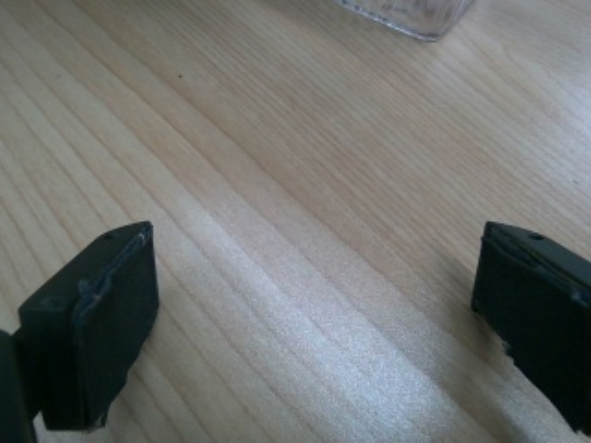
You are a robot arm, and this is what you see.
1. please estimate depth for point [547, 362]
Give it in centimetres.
7 cm
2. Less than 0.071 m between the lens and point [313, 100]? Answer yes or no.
no
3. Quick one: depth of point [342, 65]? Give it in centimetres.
14 cm
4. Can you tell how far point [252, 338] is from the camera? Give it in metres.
0.10 m
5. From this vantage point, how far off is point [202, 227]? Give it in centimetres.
11 cm
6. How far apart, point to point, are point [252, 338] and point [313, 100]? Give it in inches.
3 in
